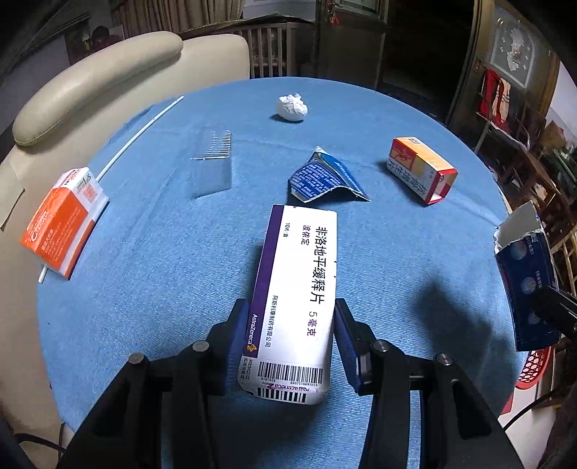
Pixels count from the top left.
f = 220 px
Query: Need to know if the crumpled white tissue at <292, 106> is further from the camera than the white stick at <139, 132>. (Y/N)
Result: N.
Query: Work out how far the spot at pixel <452, 331> is from the camera's viewpoint. In inches, please. Roughly is fine. Leave out the unit.
Result: 6
Query: In this picture, how far from the camera is the spot at pixel <132, 148> in inches? Roughly is fine. Leave out the unit.
Result: 12
Query: The blue round table at <162, 252> nearer to the lens than the torn blue wrapper at <321, 176>? (Y/N)
Result: Y.
